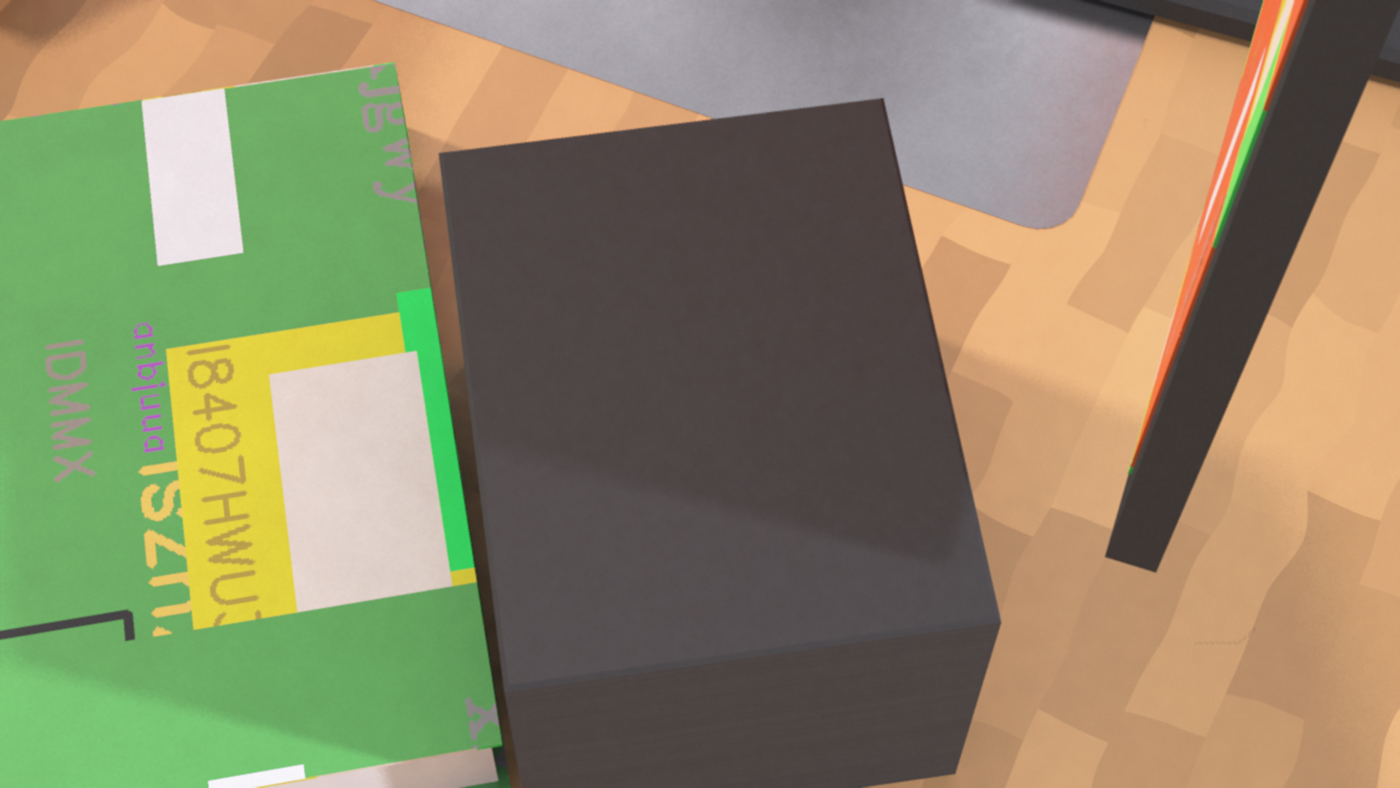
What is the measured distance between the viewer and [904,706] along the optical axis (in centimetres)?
41.1

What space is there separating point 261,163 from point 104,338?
0.155 ft

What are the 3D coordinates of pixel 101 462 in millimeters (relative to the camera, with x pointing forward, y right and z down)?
(451, -110, 13)

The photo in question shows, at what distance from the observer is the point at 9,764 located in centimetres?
42.4

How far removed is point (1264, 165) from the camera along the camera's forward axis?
0.894ft

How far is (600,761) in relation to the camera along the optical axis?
1.354ft

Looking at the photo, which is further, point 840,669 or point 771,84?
point 771,84

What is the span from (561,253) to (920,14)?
0.147 m

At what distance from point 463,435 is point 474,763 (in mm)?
73

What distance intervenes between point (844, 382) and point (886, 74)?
0.137 metres

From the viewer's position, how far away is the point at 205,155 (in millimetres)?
482

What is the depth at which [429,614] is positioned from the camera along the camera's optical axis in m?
0.437

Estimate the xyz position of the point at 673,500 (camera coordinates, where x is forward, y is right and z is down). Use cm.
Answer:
(39.2, -0.4, 1.7)

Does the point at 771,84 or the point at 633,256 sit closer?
the point at 633,256

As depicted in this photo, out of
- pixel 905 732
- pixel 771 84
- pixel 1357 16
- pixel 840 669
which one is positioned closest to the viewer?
pixel 1357 16

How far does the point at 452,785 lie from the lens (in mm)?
445

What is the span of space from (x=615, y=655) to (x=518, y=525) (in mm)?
27

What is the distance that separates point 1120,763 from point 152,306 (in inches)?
7.91

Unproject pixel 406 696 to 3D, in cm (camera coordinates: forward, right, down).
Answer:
(43.0, -5.2, 5.3)

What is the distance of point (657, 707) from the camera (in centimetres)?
39.4

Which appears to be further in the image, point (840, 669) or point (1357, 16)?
point (840, 669)

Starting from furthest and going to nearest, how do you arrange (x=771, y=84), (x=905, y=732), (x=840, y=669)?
(x=771, y=84)
(x=905, y=732)
(x=840, y=669)

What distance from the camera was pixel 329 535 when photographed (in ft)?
1.457
